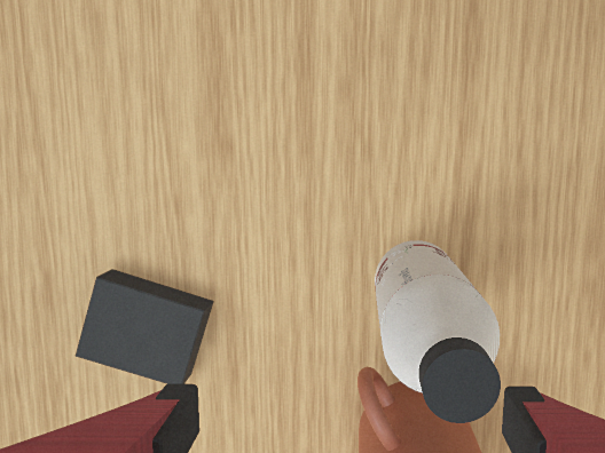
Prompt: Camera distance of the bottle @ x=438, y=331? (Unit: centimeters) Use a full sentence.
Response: The bottle @ x=438, y=331 has a depth from the camera of 22.4 cm.

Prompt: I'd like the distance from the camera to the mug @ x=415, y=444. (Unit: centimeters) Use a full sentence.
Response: Along the camera's viewing axis, the mug @ x=415, y=444 is 29.7 cm out.

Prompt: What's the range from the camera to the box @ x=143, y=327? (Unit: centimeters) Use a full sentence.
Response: The picture puts the box @ x=143, y=327 at a depth of 36.6 cm.

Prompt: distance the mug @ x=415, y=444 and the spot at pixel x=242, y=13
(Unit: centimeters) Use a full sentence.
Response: The vector from the mug @ x=415, y=444 to the spot at pixel x=242, y=13 has a length of 27.9 cm.

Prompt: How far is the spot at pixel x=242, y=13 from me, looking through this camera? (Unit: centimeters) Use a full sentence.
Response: The distance from the camera to the spot at pixel x=242, y=13 is 35.7 cm.

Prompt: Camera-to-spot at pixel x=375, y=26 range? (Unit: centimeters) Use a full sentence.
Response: The estimated depth of the spot at pixel x=375, y=26 from the camera is 34.9 cm.

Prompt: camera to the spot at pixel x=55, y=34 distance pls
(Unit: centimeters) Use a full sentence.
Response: The spot at pixel x=55, y=34 appears at a camera distance of 37.0 cm.

